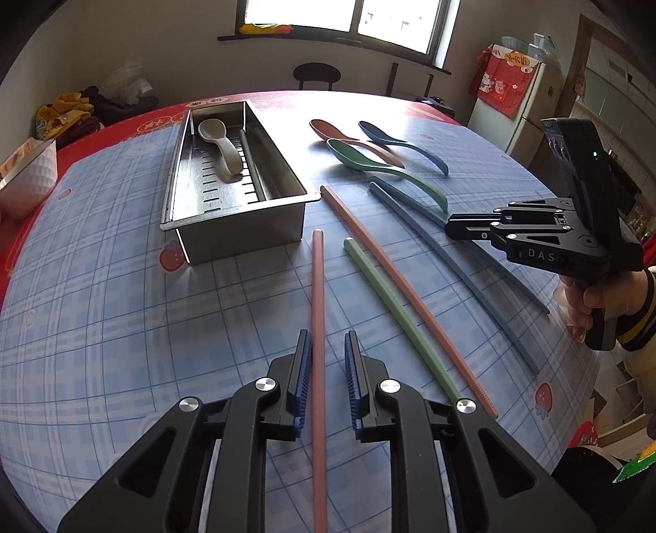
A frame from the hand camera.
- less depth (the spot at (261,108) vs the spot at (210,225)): spot at (210,225)
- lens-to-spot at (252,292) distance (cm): 15
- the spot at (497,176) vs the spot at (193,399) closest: spot at (193,399)
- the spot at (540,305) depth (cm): 17
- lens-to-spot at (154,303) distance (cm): 13
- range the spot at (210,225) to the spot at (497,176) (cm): 46
